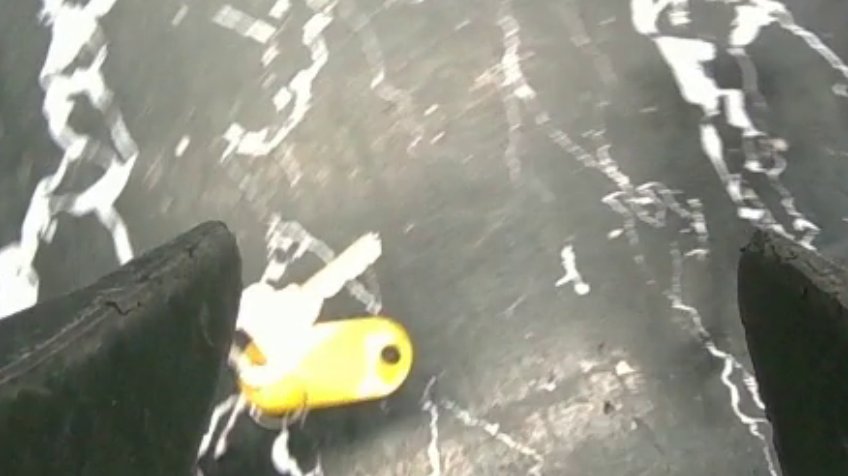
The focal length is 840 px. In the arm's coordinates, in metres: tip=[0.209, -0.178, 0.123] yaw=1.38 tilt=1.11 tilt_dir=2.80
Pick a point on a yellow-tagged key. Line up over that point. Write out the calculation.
Yellow-tagged key: pixel (353, 370)
Going straight down, the gripper lands at: (386, 277)
Gap right in the picture ≈ -0.009 m
Gap up in the picture ≈ -0.026 m
Picture right, in the arm's axes = (cos(yaw), sin(yaw)) = (cos(1.38), sin(1.38)) = (0.190, 0.982)
Picture up, in the arm's axes = (-sin(yaw), cos(yaw)) = (-0.982, 0.190)
Move = gap right × picture right + gap up × picture up = -0.009 × (0.190, 0.982) + (-0.026) × (-0.982, 0.190) = (0.024, -0.014) m
New position = tip + move = (0.209, -0.178) + (0.024, -0.014) = (0.233, -0.192) m
Length of the move = √(0.024² + (-0.014)²) = 0.028 m
Lined up already (within 0.02 m)? 0.028 ≥ 0.02, so no
